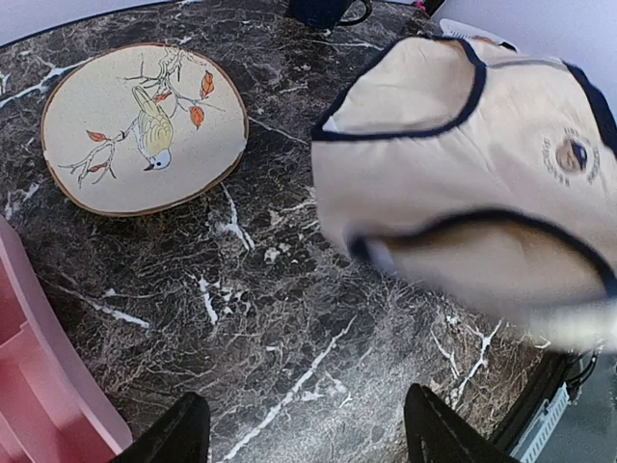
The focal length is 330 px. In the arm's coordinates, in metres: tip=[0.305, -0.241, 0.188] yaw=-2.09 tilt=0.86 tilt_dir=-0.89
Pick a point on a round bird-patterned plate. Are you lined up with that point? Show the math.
Round bird-patterned plate: pixel (146, 125)
Going straight down, the gripper lands at: (223, 375)
Error right in the image ≈ -0.091 m
Error up in the image ≈ 0.214 m
Image right, in the arm's axes = (cos(yaw), sin(yaw)) = (cos(-2.09), sin(-2.09)) = (-0.496, -0.868)
Image up, in the arm's axes = (-sin(yaw), cos(yaw)) = (0.868, -0.496)
Move = error right · image right + error up · image up = -0.091 · (-0.496, -0.868) + 0.214 · (0.868, -0.496) = (0.231, -0.027) m
Goal = tip + move = (0.305, -0.241) + (0.231, -0.027) = (0.536, -0.268) m
Length of the move = √(0.231² + (-0.027)²) = 0.233 m
Lined up (within 0.02 m)? 0.233 ≥ 0.02, so no
